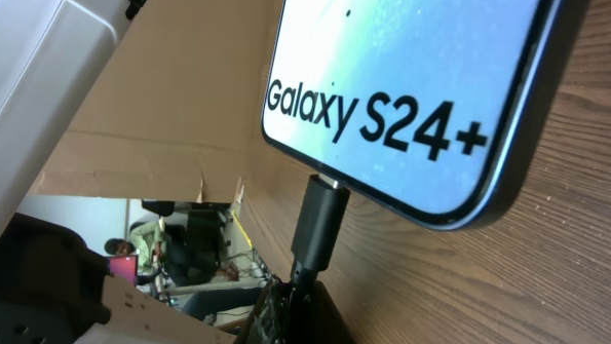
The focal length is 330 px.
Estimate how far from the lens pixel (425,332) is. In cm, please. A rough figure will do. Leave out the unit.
35
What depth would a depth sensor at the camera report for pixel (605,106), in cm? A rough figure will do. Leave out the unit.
23
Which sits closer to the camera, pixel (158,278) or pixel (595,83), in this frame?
pixel (595,83)
